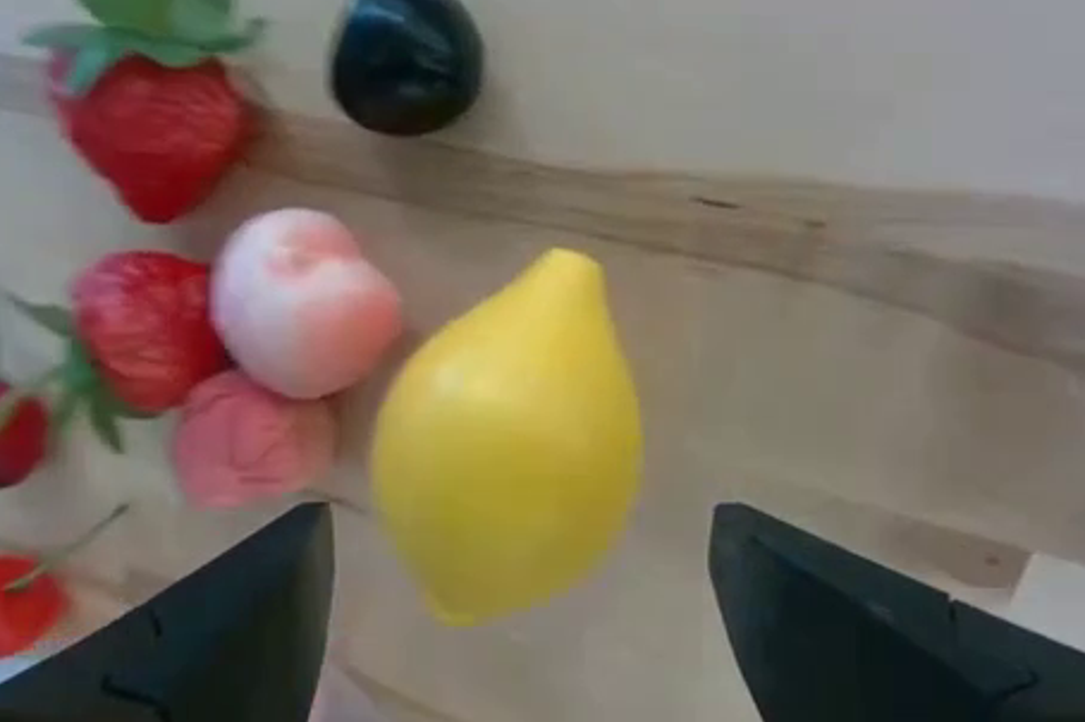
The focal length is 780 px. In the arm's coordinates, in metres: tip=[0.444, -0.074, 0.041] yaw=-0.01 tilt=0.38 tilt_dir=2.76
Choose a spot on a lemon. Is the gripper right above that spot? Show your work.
Lemon: at (503, 438)
Going straight down, the gripper lands at: (557, 525)
Offset right in the picture ≈ -0.008 m
Offset up in the picture ≈ 0.013 m
Picture right, in the arm's axes = (cos(yaw), sin(yaw)) = (cos(-0.01), sin(-0.01)) = (1.000, -0.010)
Picture up, in the arm's axes = (-sin(yaw), cos(yaw)) = (0.010, 1.000)
Move = offset right * picture right + offset up * picture up = -0.008 * (1.000, -0.010) + 0.013 * (0.010, 1.000) = (-0.008, 0.013) m
Target = tip + move = (0.444, -0.074) + (-0.008, 0.013) = (0.436, -0.061) m
Distance to move = sqrt((-0.008)^2 + 0.013^2) = 0.015 m
Lined up (within 0.02 m)? 0.015 < 0.02, so yes
